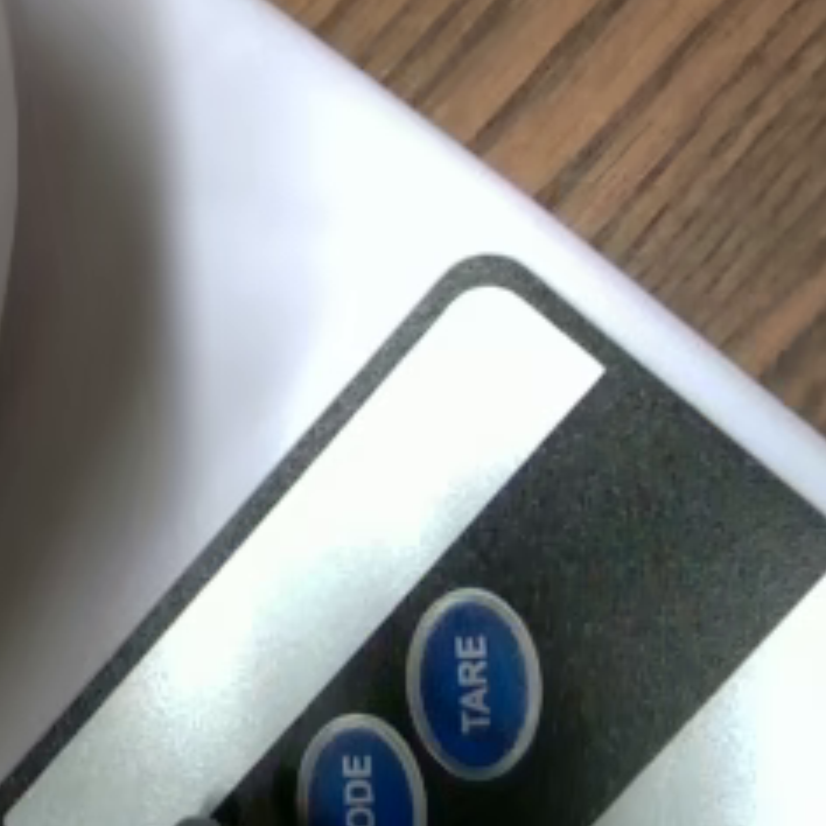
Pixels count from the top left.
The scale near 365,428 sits 97 millimetres from the camera.
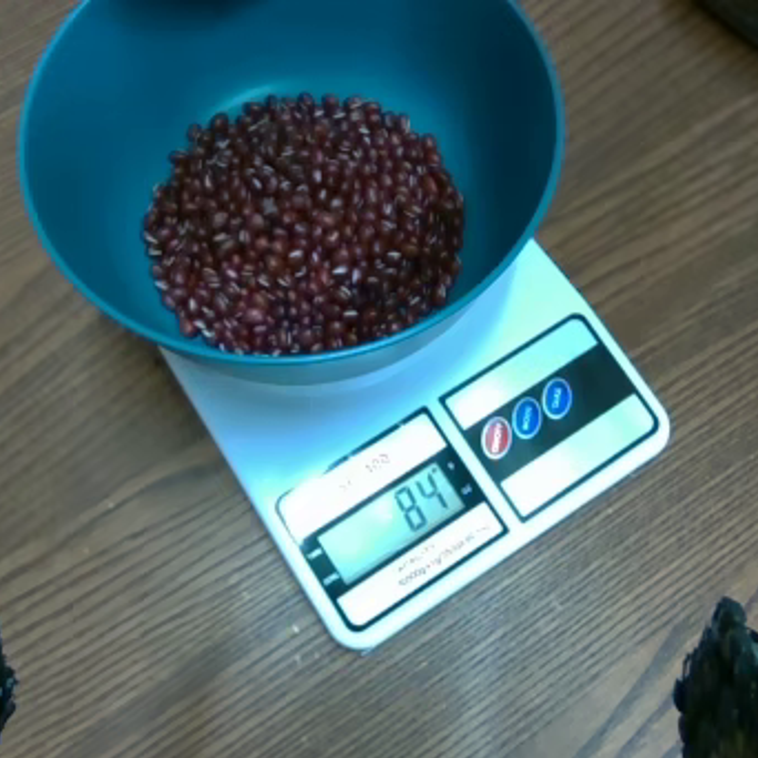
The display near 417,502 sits 264 millimetres from the camera.
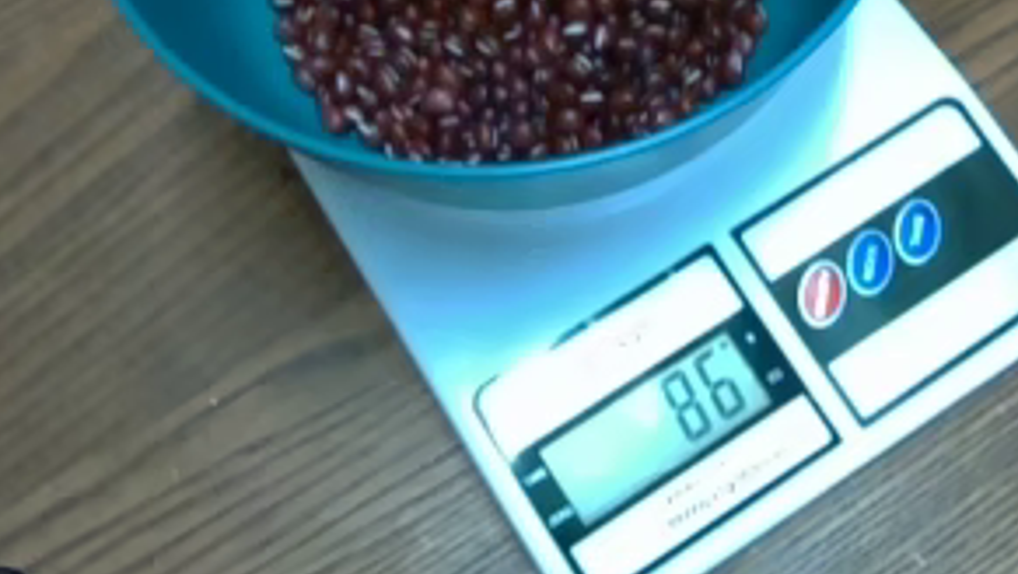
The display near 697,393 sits 266 millimetres from the camera.
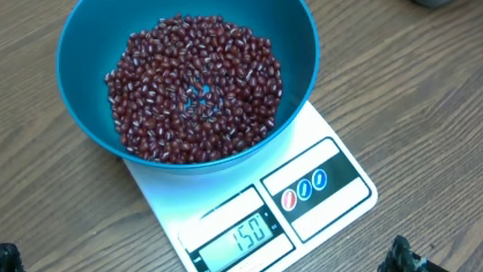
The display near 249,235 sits 272 millimetres from the camera.
